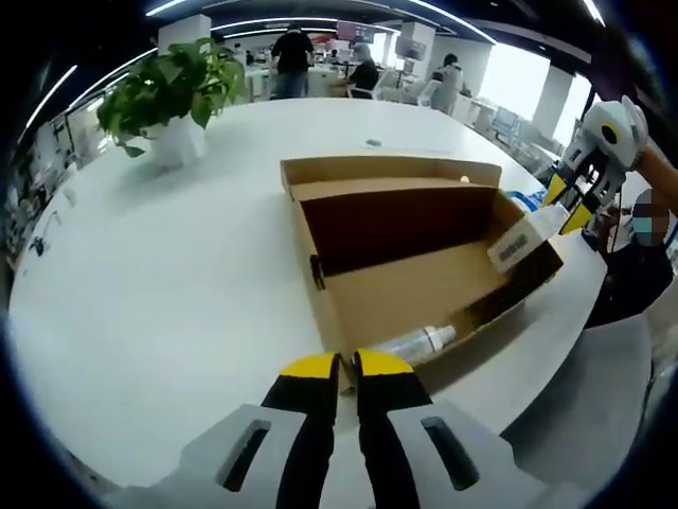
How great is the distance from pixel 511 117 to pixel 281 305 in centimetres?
507.2

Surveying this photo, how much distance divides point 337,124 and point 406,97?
282.0cm

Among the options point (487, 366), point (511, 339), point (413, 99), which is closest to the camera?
point (487, 366)

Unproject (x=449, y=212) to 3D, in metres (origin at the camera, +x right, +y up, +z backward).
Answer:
(0.135, 0.052, -0.271)

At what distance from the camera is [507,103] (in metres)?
3.035

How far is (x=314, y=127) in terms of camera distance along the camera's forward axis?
1.810 feet

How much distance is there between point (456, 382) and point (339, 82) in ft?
10.339

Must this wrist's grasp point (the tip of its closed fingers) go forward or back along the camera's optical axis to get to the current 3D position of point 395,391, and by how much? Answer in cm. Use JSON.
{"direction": "back", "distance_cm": 5.4}

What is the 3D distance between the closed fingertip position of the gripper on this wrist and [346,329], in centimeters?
8.7

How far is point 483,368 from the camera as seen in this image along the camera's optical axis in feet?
0.616

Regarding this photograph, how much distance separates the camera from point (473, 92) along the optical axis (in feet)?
11.501

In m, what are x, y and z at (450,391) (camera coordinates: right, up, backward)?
(0.102, -0.138, -0.173)

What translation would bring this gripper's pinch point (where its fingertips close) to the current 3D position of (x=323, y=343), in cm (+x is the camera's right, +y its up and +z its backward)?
(-1.9, -3.4, -7.1)

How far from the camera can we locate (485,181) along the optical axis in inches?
11.70

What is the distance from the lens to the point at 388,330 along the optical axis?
0.692ft

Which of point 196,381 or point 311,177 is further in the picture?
point 311,177

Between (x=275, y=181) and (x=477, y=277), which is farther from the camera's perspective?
(x=275, y=181)

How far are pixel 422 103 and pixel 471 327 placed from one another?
3381 mm

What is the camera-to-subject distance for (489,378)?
0.592ft

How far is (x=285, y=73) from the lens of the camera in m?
1.914

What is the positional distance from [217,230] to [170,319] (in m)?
0.140

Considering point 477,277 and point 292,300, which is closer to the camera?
point 292,300

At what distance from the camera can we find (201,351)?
6.72 inches

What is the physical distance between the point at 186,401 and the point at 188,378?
0.98 inches

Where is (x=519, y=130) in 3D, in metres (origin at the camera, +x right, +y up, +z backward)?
(3.326, 2.341, -2.872)

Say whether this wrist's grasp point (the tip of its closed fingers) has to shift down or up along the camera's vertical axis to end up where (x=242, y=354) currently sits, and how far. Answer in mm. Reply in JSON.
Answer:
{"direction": "down", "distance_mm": 46}

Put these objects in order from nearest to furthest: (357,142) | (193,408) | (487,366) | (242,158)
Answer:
(193,408), (487,366), (242,158), (357,142)
